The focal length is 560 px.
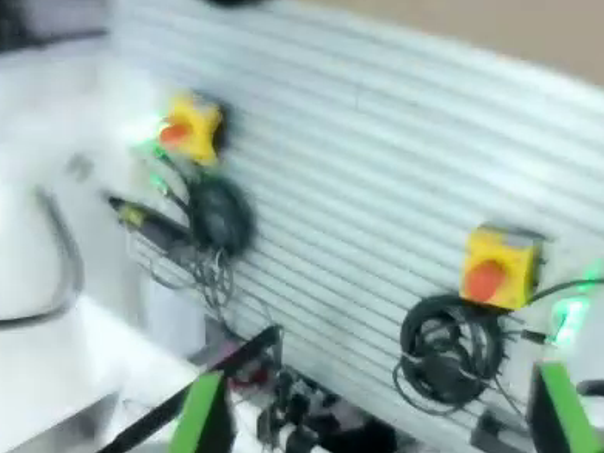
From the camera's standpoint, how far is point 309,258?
0.85m

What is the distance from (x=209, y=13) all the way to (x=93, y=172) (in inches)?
12.20

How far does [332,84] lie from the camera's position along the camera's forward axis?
71.0cm

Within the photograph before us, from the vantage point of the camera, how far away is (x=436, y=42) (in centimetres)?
60.3

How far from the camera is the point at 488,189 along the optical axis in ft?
2.06

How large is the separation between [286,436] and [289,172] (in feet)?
1.39

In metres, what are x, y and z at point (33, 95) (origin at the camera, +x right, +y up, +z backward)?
(-0.575, 0.272, -1.080)

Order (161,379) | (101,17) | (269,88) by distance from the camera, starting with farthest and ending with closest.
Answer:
(101,17), (161,379), (269,88)

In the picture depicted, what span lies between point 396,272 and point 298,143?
0.23 meters

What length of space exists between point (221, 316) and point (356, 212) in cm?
37.8

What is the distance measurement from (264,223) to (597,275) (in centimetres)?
49.8

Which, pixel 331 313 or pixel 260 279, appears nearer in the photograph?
pixel 331 313

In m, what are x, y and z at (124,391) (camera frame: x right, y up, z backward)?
(-0.396, -0.359, -1.161)

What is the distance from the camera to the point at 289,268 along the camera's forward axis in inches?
34.54

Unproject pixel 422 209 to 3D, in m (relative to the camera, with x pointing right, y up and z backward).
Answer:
(0.151, 0.021, -0.696)

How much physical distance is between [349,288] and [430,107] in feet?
0.99

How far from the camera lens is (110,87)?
3.168 ft

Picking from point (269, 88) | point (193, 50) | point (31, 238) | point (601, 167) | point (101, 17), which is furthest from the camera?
point (101, 17)

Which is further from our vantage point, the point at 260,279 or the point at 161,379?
the point at 161,379

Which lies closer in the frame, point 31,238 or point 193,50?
point 193,50

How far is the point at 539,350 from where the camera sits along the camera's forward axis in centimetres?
61.3

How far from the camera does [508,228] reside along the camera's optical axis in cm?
62.8

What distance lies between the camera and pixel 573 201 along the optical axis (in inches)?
22.36
